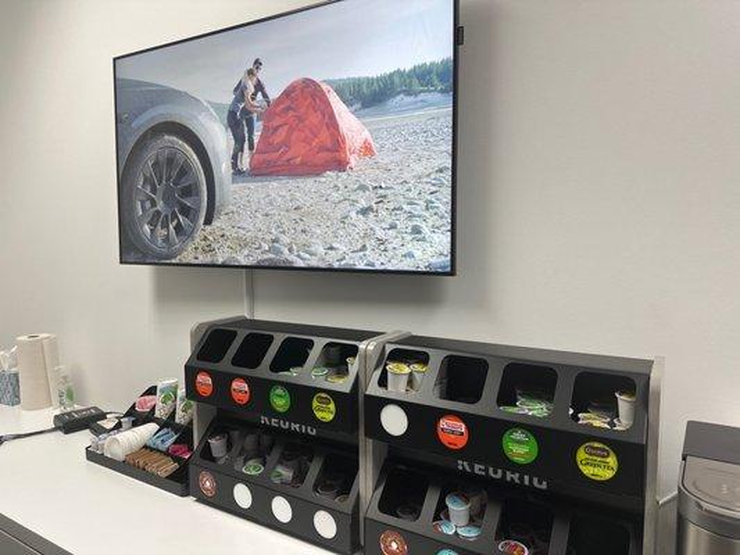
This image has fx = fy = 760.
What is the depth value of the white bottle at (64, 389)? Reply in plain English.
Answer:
Close to 2.2 meters.
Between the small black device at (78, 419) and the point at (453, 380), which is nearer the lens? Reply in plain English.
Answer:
The point at (453, 380) is closest.
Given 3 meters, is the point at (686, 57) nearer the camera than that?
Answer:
Yes
